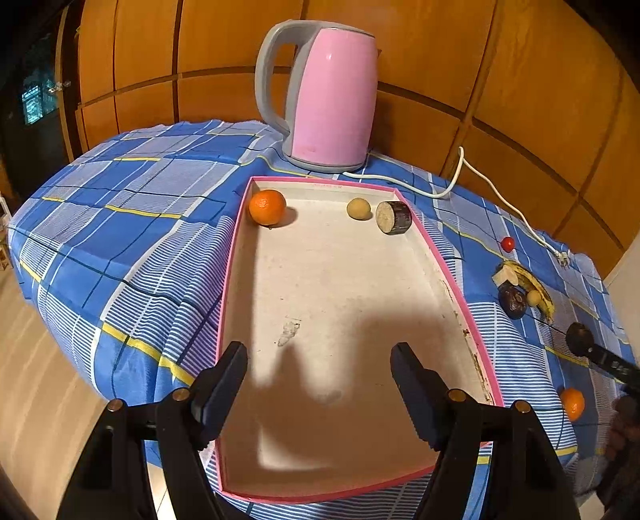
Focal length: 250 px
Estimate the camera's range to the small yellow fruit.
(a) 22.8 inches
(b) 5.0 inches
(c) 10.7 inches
(c)

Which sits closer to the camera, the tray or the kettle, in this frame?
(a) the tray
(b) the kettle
(a)

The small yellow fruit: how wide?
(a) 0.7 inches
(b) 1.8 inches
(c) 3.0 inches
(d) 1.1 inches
(d)

